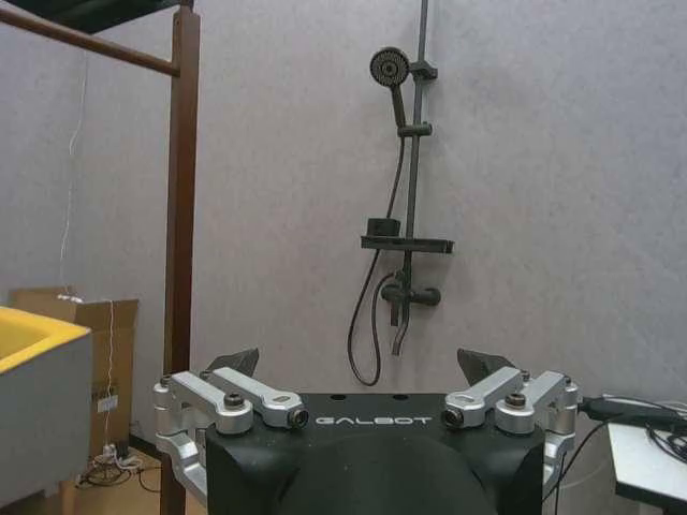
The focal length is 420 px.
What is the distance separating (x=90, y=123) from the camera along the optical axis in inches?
90.57

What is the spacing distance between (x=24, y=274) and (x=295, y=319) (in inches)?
61.14

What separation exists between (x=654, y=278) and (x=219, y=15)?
6.179 feet

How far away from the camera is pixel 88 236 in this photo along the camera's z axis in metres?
2.310

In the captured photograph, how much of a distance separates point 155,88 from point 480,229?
5.571 ft

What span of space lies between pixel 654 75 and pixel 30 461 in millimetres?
2113

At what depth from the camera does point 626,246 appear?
1.102 meters

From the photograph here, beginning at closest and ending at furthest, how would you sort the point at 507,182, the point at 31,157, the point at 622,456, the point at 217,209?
the point at 622,456, the point at 507,182, the point at 217,209, the point at 31,157

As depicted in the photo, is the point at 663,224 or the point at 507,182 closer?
the point at 663,224

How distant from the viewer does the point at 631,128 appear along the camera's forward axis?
1093 millimetres

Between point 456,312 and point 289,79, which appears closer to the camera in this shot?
point 456,312

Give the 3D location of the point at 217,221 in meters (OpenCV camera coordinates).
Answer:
(-0.529, -0.169, 1.826)

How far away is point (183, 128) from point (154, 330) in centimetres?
154.5

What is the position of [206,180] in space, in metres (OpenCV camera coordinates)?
(-0.586, -0.352, 1.859)

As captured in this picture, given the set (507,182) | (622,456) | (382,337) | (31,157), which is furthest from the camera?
(31,157)

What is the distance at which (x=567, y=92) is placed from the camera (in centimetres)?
116.5

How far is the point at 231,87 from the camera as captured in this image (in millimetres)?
1784

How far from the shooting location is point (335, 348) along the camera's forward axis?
153.6 cm

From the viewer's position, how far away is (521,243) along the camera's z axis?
1.229m

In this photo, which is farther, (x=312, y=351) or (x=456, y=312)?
(x=312, y=351)

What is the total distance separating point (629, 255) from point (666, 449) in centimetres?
50.8

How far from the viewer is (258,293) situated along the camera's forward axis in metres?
1.717

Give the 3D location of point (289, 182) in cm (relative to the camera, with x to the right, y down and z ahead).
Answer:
(-19.4, -30.1, 163.5)
